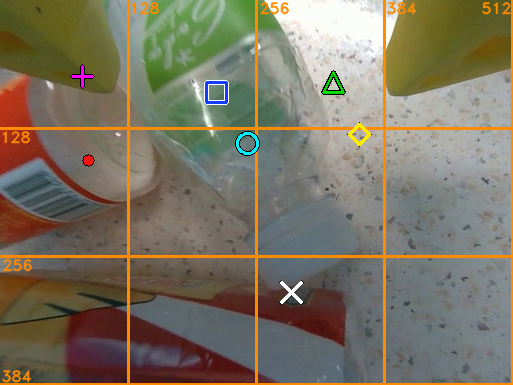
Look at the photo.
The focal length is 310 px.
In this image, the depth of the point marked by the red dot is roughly 10.2 cm.
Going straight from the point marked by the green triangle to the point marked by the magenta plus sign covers 10.0 cm.
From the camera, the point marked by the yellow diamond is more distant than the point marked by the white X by 4.0 cm.
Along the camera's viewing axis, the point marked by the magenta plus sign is 7.6 cm out.
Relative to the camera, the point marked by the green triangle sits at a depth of 13.7 cm.
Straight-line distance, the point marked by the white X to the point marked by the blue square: 6.2 cm.
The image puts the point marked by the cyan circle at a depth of 9.0 cm.
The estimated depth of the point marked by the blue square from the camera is 8.8 cm.
